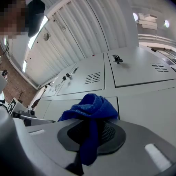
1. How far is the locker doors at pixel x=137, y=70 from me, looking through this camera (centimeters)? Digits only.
12.9
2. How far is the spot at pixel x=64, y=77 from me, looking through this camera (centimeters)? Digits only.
29.4
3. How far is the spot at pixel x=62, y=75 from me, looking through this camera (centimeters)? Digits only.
47.0
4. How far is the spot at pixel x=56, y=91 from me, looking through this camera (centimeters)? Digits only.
30.9
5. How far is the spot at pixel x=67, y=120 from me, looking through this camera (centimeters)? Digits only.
7.7
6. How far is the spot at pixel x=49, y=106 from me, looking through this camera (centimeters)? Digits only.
24.2
